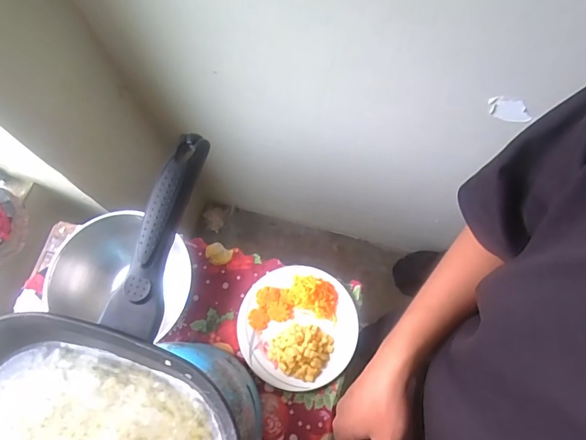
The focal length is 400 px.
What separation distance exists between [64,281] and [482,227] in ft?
2.034

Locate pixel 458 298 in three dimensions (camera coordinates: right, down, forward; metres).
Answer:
(0.162, 0.076, 0.391)

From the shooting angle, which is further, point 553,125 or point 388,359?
point 388,359

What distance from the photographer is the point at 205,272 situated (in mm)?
765

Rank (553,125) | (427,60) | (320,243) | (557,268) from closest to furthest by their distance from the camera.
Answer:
(557,268) → (553,125) → (427,60) → (320,243)

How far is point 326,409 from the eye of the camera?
2.189 feet

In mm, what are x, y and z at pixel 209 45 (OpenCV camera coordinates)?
(-146, -306, 700)

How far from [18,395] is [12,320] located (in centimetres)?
7.3

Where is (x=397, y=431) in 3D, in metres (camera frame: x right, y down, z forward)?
(0.097, 0.195, 0.368)

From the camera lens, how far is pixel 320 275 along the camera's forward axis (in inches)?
28.69

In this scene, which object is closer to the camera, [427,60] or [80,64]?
[427,60]

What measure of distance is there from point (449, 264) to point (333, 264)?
1.069m

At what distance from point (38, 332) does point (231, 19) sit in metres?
0.505

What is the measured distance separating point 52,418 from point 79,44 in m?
0.698

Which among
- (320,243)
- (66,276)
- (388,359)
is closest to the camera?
(388,359)

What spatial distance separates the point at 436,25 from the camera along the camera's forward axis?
0.488 meters

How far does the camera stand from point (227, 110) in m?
0.871

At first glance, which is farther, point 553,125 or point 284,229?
point 284,229

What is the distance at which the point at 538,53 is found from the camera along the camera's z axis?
52.1cm

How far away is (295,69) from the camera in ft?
2.236

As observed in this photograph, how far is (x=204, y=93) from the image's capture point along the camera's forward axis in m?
0.839

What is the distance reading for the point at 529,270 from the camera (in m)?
0.260

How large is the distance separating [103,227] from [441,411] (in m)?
0.598
